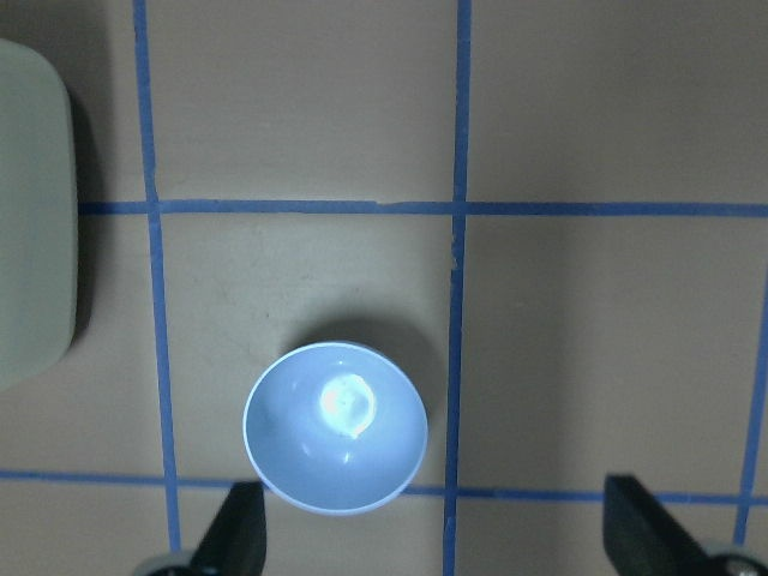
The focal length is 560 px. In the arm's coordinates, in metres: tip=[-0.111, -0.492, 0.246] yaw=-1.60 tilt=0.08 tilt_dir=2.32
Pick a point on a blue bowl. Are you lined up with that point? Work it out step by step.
Blue bowl: at (334, 419)
Spot straight below the gripper: (424, 305)
Error right in the picture ≈ -0.074 m
Error up in the picture ≈ -0.091 m
Picture right, in the arm's axes = (cos(yaw), sin(yaw)) = (cos(-1.60), sin(-1.60)) = (-0.029, -1.000)
Picture up, in the arm's axes = (-sin(yaw), cos(yaw)) = (1.000, -0.029)
Move = error right * picture right + error up * picture up = -0.074 * (-0.029, -1.000) + (-0.091) * (1.000, -0.029) = (-0.089, 0.077) m
Goal = tip + move = (-0.111, -0.492) + (-0.089, 0.077) = (-0.200, -0.415) m
Length of the move = sqrt((-0.089)^2 + 0.077^2) = 0.118 m
Lined up (within 0.02 m)? 0.118 >= 0.02, so no
